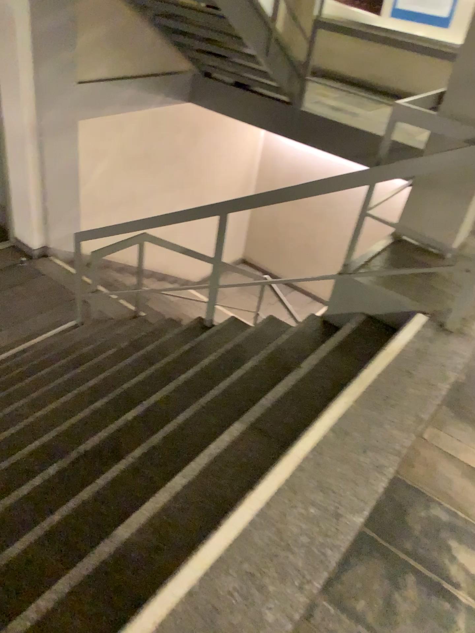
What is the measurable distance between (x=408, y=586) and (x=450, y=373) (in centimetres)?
105

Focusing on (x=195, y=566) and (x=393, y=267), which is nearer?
(x=195, y=566)

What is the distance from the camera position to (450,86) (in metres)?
2.94

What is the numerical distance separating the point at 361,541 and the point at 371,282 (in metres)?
1.69

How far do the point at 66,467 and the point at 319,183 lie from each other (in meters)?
1.91

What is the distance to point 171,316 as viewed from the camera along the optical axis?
413 cm

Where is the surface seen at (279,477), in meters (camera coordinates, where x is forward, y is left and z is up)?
(1.77, -0.15, -0.57)

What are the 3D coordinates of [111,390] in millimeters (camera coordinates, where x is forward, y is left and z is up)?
(2906, 697, -451)

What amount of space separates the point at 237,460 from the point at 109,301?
3.11 meters

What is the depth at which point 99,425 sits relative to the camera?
2564 millimetres

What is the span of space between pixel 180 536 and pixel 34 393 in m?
1.92

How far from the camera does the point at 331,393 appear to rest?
2.28 metres

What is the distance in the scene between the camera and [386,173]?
2.51 meters

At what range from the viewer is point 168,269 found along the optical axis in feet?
16.4

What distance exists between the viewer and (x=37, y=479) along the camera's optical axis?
7.11ft

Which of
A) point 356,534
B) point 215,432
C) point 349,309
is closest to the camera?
point 356,534

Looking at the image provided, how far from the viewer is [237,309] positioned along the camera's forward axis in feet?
12.5

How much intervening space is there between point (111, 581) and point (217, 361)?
1.52 meters

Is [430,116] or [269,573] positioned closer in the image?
[269,573]

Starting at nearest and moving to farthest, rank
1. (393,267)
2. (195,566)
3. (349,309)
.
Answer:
(195,566) < (349,309) < (393,267)

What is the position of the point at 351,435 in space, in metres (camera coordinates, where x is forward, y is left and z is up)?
(1.94, -0.43, -0.47)

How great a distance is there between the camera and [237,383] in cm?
258

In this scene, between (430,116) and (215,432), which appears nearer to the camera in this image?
(215,432)
